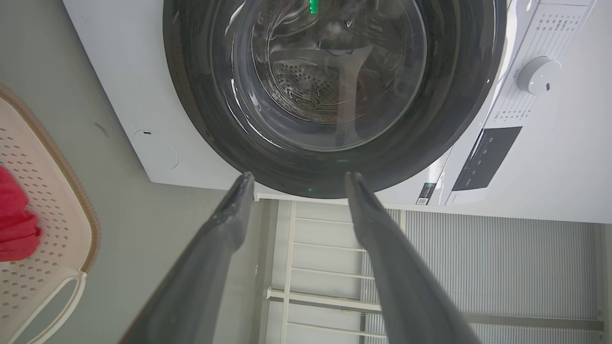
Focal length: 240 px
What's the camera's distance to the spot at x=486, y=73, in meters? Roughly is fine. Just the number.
0.33
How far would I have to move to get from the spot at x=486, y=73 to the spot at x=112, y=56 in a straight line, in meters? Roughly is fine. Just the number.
0.65
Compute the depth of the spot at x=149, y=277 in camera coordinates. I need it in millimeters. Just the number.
672
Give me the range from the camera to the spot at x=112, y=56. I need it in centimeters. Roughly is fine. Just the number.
44
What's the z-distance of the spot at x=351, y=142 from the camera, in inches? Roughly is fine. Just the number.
18
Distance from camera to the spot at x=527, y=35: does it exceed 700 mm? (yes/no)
No.
